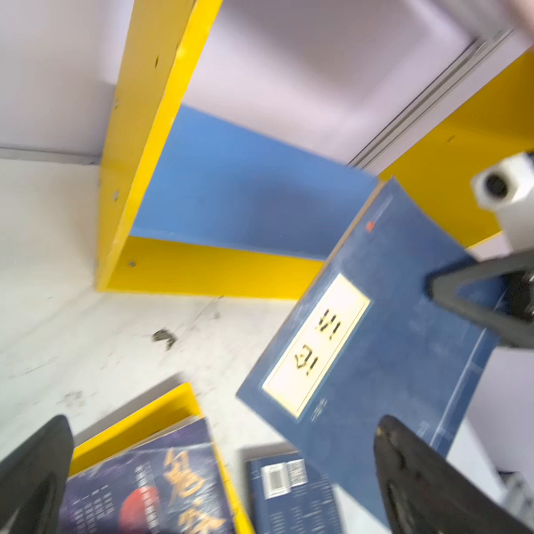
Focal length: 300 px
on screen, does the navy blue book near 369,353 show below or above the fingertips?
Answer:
above
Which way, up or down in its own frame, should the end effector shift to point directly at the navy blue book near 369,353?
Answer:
down
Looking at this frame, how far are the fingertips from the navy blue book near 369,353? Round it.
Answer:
0.16 m
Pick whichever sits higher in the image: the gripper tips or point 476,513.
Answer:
the gripper tips
